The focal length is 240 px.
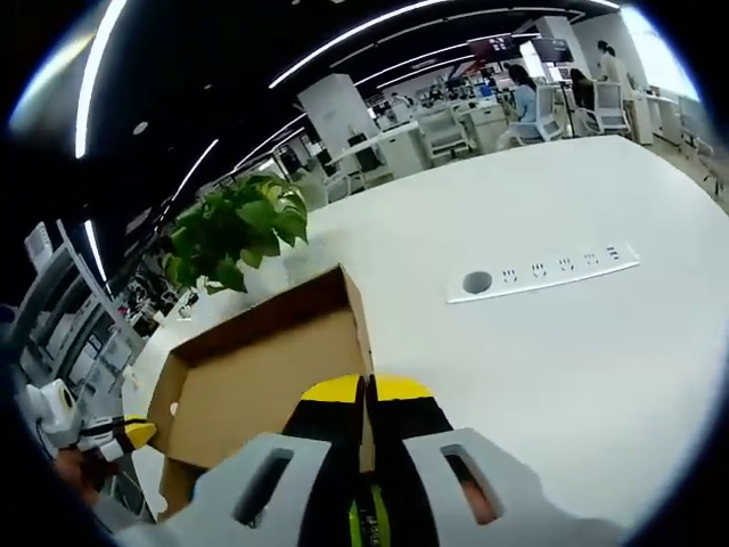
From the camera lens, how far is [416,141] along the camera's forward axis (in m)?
2.61

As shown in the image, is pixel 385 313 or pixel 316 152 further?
pixel 316 152

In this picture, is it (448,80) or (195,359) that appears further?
(448,80)

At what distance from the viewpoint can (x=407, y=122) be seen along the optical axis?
4240 mm

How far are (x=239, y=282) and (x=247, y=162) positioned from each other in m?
5.92

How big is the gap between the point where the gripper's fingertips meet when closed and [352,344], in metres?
0.05

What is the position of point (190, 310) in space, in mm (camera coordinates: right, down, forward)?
(-768, 182, 843)

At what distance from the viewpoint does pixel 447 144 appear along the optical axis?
2446 millimetres

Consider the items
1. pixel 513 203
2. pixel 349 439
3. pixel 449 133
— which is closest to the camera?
pixel 349 439

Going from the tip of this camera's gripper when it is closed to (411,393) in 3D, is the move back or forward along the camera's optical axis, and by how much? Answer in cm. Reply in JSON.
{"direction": "back", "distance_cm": 3.9}

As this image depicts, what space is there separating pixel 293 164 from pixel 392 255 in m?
5.61

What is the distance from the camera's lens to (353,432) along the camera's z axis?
6.6 centimetres

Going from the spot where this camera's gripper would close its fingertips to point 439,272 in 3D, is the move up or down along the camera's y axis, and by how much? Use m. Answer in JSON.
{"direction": "up", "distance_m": 0.050}

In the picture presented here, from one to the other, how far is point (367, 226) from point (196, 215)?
401mm

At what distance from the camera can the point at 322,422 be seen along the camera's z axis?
7.0cm

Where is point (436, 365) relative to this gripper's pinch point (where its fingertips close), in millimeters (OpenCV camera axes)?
(64, 46, 105)

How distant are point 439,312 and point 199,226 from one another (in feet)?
1.38

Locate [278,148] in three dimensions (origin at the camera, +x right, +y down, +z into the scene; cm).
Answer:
(-208.1, -288.6, 497.1)

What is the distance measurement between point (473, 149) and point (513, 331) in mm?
2830

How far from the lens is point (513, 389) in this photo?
0.553 ft

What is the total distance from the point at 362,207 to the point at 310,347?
598mm

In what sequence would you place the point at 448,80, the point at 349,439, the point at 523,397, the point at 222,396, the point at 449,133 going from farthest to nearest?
the point at 448,80, the point at 449,133, the point at 222,396, the point at 523,397, the point at 349,439

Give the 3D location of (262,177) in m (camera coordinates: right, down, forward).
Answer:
(-0.213, -0.191, 0.440)

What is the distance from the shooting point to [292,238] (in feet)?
1.72

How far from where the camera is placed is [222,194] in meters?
0.39

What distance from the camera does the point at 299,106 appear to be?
4495 millimetres

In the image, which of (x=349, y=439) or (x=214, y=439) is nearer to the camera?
(x=349, y=439)
